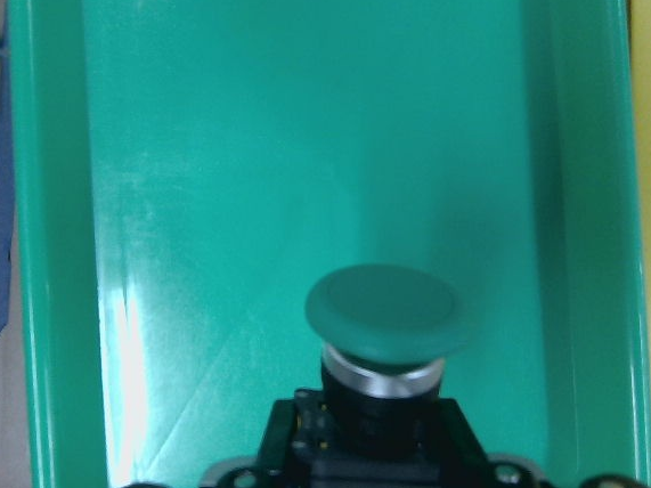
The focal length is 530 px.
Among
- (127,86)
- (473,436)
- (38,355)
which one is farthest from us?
(127,86)

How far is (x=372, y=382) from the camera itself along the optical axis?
0.127 m

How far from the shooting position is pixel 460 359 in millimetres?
240

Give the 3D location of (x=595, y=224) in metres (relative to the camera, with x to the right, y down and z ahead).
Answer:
(0.114, -0.008, 0.225)

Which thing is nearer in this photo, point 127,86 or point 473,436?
point 473,436

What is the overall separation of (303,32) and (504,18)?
0.092 meters

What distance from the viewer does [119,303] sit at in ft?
0.765

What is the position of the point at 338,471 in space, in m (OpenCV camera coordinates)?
(0.003, 0.049, 0.114)

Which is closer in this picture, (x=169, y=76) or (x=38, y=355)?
(x=38, y=355)

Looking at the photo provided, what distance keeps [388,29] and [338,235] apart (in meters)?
0.096

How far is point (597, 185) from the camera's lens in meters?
0.223

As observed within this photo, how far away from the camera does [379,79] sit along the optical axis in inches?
9.39

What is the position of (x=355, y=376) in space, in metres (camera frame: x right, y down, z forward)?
(0.007, 0.032, 0.129)

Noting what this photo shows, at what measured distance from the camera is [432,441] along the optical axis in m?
0.132

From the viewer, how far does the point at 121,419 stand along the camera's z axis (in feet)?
0.767

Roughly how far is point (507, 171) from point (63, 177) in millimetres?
193

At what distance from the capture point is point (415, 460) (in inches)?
4.72

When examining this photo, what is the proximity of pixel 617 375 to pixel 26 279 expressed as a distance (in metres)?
0.243

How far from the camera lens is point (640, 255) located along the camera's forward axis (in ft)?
0.700

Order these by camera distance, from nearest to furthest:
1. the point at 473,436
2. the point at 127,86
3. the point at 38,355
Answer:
1. the point at 473,436
2. the point at 38,355
3. the point at 127,86

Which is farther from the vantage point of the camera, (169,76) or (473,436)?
(169,76)

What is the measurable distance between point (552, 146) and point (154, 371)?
20.5 cm

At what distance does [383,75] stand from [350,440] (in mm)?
166
